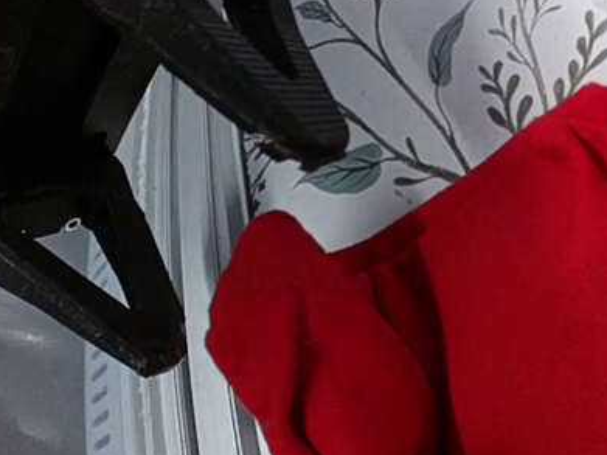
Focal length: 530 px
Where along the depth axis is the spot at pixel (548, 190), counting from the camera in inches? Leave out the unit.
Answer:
3.7
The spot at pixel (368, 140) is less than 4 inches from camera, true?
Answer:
no
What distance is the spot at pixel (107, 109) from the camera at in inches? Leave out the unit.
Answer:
5.8
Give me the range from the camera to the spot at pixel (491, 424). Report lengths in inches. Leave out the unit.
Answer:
3.4
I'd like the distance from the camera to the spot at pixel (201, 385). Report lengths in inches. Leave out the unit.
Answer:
6.6
